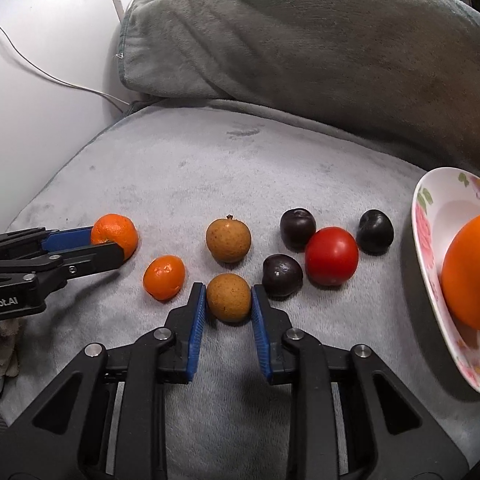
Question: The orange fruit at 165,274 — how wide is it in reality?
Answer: 2.3 cm

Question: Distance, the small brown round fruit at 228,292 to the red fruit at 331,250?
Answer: 5.6 cm

